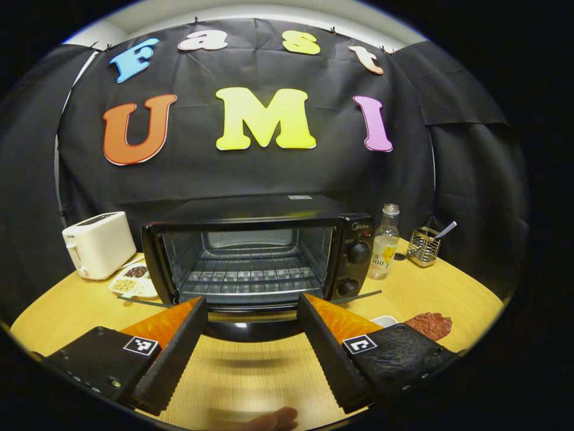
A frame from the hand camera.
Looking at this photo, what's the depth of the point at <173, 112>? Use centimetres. 47.2
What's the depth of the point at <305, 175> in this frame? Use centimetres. 62.4
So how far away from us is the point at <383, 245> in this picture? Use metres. 0.363
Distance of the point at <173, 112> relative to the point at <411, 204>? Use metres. 1.047
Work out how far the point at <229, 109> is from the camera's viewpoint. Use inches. 20.9
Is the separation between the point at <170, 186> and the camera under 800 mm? yep
